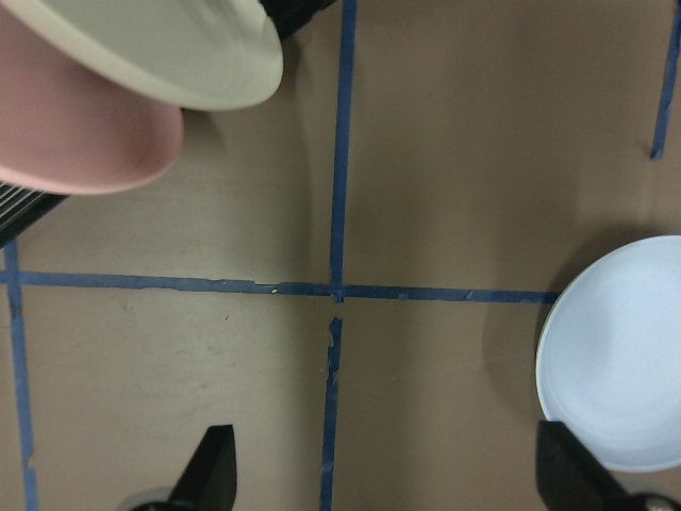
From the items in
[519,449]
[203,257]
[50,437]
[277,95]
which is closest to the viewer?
[277,95]

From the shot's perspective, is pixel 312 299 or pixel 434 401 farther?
pixel 434 401

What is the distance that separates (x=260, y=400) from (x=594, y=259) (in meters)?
0.294

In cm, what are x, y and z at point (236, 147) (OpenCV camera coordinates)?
(-8.1, -7.7, 35.9)

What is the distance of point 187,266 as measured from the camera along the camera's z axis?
0.376m

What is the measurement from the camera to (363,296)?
0.393 metres

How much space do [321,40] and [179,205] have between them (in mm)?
156

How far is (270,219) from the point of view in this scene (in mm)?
373

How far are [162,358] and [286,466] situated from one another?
139mm

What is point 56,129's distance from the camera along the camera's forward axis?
0.246 metres

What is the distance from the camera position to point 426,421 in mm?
422

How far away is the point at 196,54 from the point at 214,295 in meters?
0.184

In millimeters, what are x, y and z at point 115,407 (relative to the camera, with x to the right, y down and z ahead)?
(-187, 122, 397)

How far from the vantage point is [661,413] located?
43.8cm

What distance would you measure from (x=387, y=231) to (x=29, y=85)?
24.2cm

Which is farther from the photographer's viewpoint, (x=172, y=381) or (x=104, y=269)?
(x=172, y=381)

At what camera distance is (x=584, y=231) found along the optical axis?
0.394 meters

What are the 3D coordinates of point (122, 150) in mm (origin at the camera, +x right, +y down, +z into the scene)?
(-121, -56, 266)

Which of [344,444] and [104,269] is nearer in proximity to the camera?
[104,269]

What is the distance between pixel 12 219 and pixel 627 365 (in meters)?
0.495

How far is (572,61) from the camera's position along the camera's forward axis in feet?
1.193

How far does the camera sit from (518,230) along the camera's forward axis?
390mm

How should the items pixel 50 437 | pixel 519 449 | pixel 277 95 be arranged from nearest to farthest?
pixel 277 95
pixel 50 437
pixel 519 449
